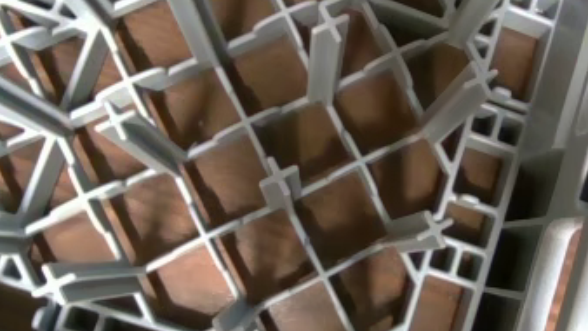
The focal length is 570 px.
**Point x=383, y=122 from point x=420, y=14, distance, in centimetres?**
5.4 centimetres

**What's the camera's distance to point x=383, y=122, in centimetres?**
27.5 centimetres

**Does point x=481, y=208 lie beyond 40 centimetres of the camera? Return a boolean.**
False

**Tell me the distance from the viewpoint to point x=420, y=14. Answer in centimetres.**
27.1 centimetres

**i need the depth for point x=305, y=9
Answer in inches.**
10.5 inches

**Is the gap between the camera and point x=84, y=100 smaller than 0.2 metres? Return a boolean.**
False

